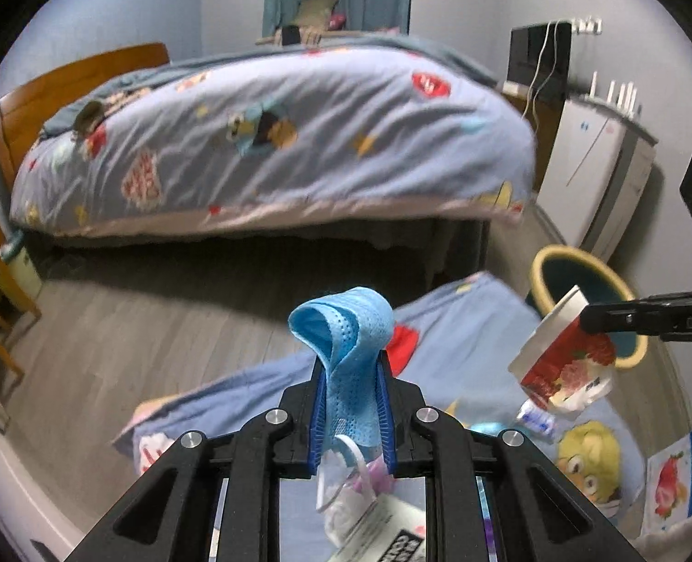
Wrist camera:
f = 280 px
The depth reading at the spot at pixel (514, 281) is 28.7 inches.
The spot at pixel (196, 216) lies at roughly 21.4 inches from the camera.
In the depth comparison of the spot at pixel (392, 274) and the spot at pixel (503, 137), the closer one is the spot at pixel (503, 137).
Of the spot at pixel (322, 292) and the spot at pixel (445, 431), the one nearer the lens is the spot at pixel (445, 431).
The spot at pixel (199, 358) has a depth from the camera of 21.3 inches.
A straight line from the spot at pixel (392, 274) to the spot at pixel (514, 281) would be 14.8 inches long.
